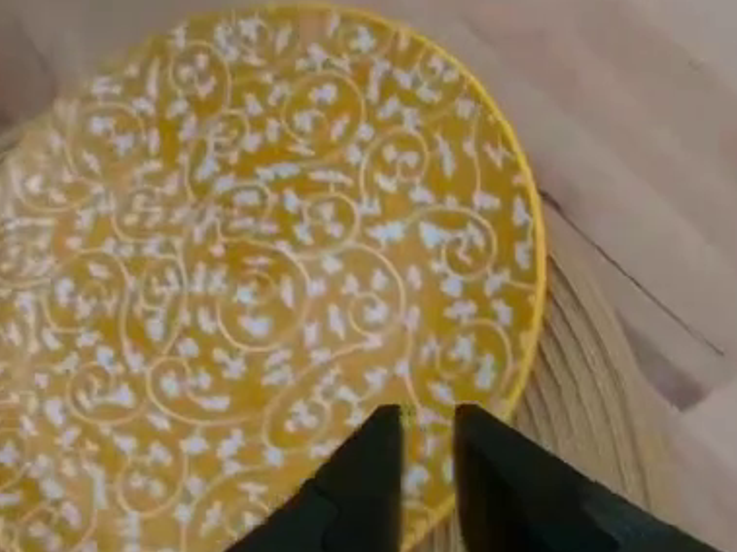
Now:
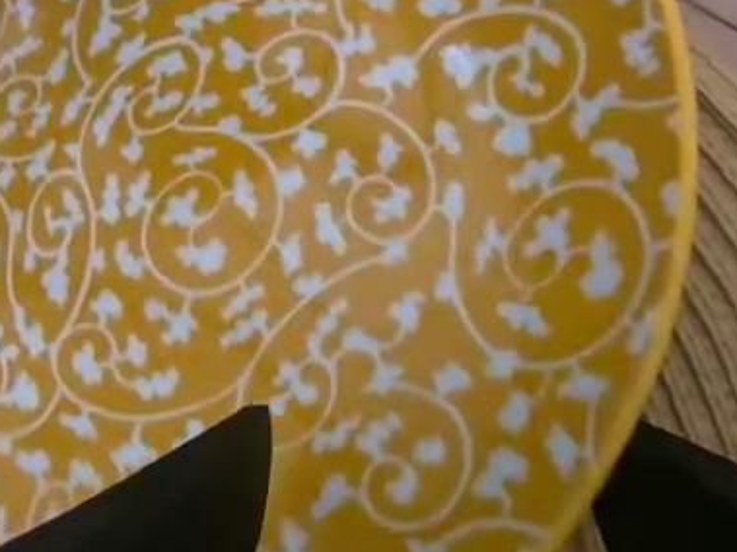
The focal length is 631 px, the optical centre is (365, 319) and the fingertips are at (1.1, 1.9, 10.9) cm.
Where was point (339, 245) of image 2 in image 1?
[341, 333]
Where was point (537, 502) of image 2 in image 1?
[431, 496]
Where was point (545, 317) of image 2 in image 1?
[453, 395]
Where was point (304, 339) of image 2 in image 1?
[312, 387]
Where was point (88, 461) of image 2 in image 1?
[163, 446]
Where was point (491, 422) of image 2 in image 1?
[415, 450]
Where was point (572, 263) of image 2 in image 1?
[472, 366]
